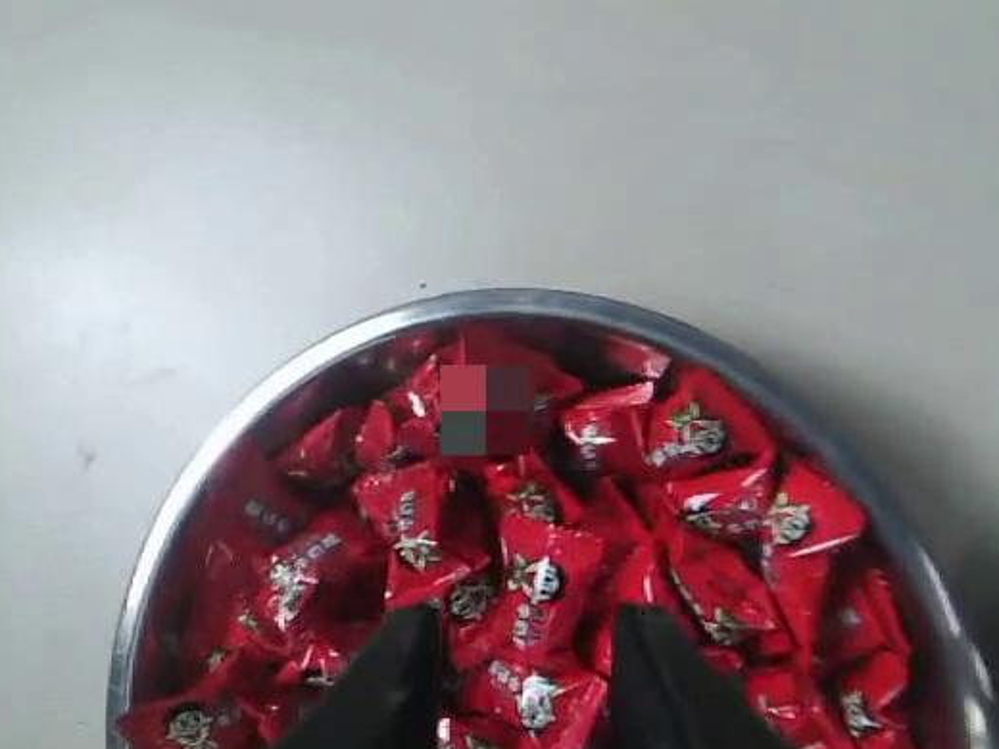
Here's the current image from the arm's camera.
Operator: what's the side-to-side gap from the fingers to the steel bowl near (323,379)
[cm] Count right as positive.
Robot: -5.8
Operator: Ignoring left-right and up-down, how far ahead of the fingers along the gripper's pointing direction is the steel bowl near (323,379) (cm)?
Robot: 16.1
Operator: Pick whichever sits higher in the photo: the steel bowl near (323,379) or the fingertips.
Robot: the steel bowl near (323,379)
